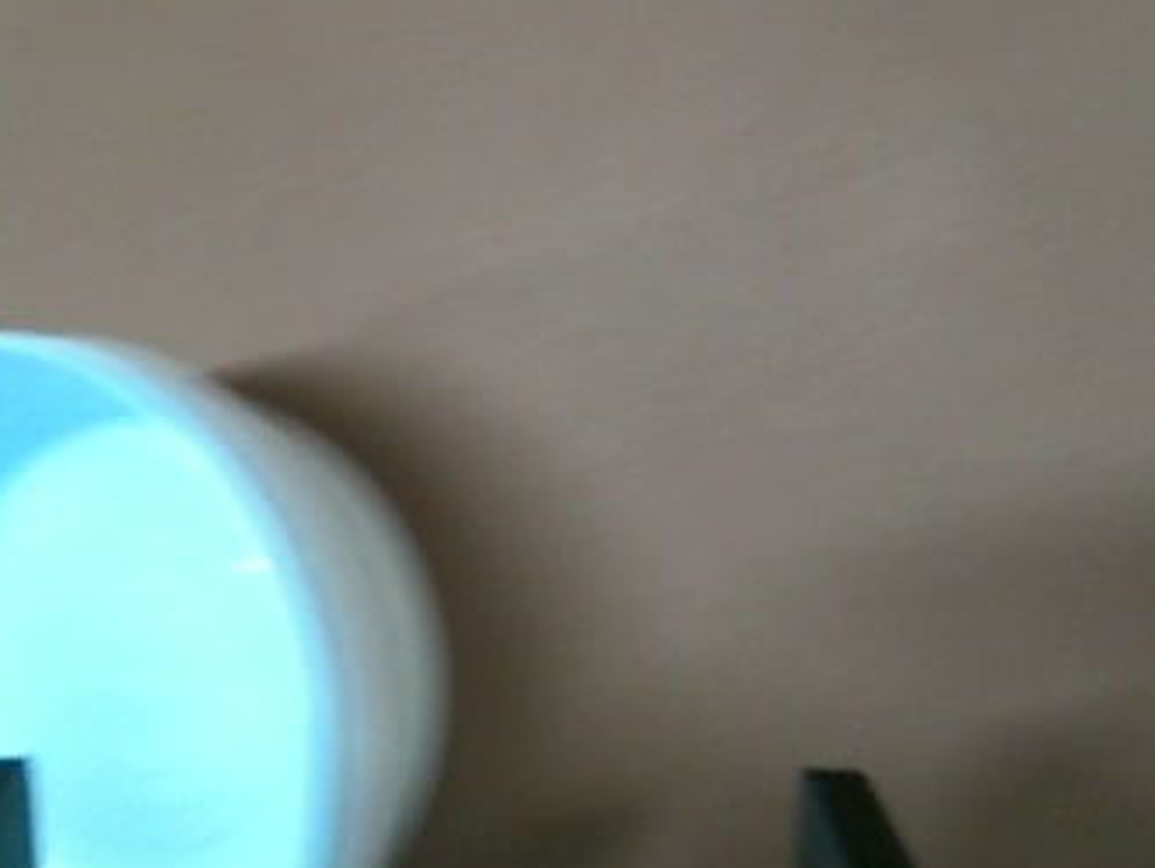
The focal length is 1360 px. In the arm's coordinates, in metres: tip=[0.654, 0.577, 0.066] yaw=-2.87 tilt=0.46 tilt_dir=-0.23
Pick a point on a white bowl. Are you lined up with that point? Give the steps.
White bowl: at (33, 547)
Where the gripper would land: (615, 702)
Gap right in the image ≈ -0.104 m
Gap up in the image ≈ 0.025 m
Image right, in the arm's axes = (cos(yaw), sin(yaw)) = (cos(-2.87), sin(-2.87)) = (-0.963, -0.268)
Image up, in the arm's axes = (-sin(yaw), cos(yaw)) = (0.268, -0.963)
Move = gap right × image right + gap up × image up = -0.104 × (-0.963, -0.268) + 0.025 × (0.268, -0.963) = (0.107, 0.004) m
New position = tip + move = (0.654, 0.577) + (0.107, 0.004) = (0.761, 0.581) m
Distance to move = √(0.107² + 0.004²) = 0.107 m
Lined up (within 0.02 m)? 0.107 ≥ 0.02, so no
